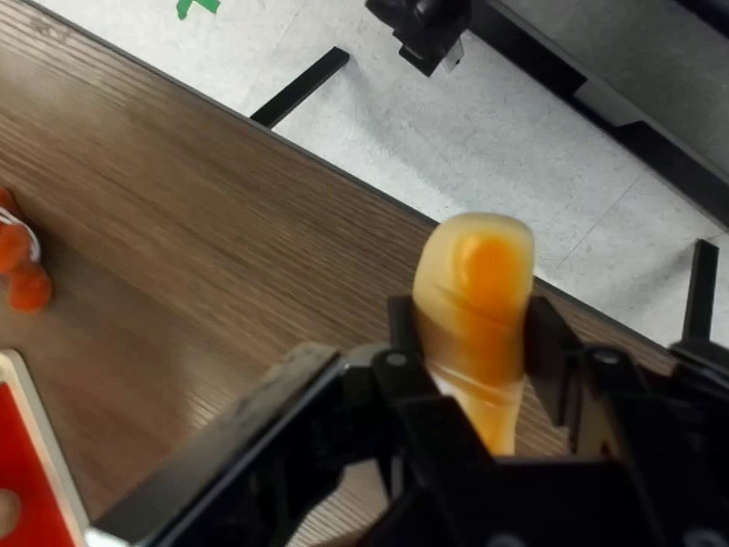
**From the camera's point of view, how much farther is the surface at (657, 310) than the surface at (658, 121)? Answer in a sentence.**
Depth difference is 0.714 meters.

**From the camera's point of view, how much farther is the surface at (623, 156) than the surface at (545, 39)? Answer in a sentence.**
Depth difference is 0.670 meters.

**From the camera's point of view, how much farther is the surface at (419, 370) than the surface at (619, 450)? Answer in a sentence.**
Depth difference is 0.033 meters.

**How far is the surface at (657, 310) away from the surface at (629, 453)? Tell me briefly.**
~0.961 meters

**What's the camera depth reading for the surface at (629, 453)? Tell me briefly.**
Maybe 0.087 meters.

